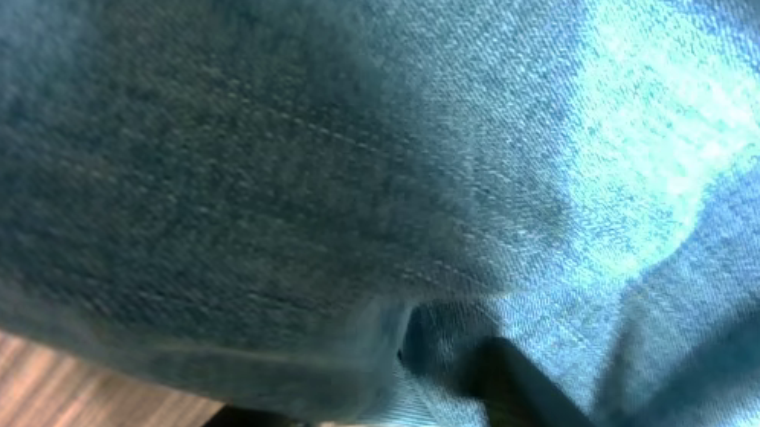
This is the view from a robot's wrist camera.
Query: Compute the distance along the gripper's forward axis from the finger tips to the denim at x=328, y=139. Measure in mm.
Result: 9
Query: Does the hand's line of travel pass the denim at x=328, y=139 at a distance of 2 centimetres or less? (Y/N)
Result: N.
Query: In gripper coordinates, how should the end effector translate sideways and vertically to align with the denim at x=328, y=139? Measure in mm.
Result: 12 to the left, then 42 up
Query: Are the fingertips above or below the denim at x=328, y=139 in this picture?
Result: Below.
